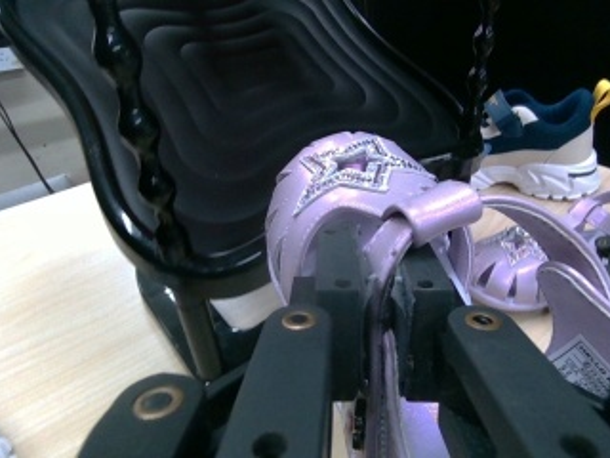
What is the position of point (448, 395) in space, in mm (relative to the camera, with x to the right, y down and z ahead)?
(27, 31, 75)

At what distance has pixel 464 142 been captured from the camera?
316 mm

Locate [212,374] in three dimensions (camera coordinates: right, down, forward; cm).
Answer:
(-5.7, 9.0, 25.8)

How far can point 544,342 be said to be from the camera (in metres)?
0.28

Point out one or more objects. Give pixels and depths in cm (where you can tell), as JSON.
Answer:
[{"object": "matching sandal", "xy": [513, 260], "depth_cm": 29.1}, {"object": "glittery star", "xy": [344, 170]}]

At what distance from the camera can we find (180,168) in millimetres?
252

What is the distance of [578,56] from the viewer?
34.56 inches

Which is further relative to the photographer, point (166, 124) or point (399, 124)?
point (399, 124)

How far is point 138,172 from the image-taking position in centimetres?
18.2

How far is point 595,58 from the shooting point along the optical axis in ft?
2.75

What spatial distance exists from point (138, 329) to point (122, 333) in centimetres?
1.1

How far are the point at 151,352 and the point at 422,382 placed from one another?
0.26m

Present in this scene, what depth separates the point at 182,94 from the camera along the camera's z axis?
28.5cm

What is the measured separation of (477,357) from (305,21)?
37.6 cm

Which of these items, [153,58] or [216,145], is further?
[153,58]

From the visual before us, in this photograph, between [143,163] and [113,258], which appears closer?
[143,163]

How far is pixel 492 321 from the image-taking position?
7.1 centimetres

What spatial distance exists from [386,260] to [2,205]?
168.4cm
